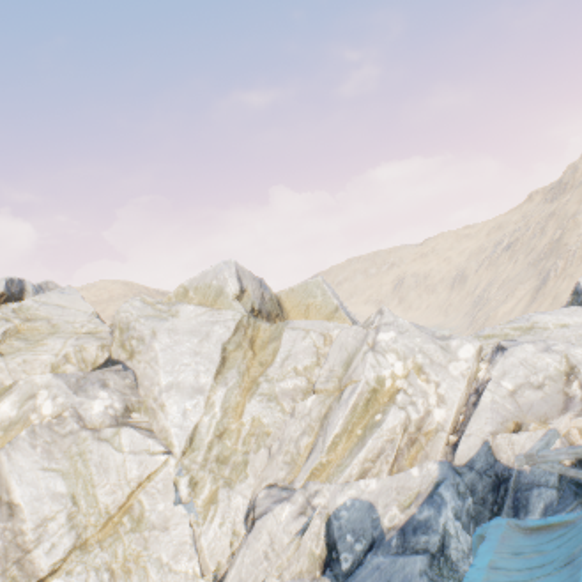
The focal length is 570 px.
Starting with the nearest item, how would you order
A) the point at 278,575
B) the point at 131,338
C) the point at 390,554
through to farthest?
the point at 390,554
the point at 278,575
the point at 131,338

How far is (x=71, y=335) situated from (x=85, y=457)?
8.02 m

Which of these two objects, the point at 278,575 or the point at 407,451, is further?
the point at 407,451

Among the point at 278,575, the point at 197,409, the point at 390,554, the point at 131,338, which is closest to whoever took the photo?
the point at 390,554

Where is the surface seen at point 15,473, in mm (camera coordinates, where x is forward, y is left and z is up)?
(24511, 10533, -6723)

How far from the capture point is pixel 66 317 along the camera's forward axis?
32324 millimetres

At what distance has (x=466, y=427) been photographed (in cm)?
2005

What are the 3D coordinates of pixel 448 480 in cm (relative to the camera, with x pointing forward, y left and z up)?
(1763, -471, -540)

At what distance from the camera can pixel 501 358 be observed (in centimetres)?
2134

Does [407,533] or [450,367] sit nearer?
[407,533]

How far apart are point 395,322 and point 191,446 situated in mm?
9655

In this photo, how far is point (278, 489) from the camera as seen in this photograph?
72.7ft

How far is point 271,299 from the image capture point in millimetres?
33249

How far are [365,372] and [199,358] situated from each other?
8646 mm

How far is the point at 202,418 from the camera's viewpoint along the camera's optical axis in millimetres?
25426

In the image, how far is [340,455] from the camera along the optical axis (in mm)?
21378

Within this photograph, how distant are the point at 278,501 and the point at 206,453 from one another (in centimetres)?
479

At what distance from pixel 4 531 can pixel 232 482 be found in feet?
27.9

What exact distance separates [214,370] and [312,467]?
297 inches

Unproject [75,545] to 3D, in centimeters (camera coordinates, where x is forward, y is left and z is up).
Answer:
(2343, 772, -896)

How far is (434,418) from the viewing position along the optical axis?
68.2ft

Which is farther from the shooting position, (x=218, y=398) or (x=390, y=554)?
(x=218, y=398)

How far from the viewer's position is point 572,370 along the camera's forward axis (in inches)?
788
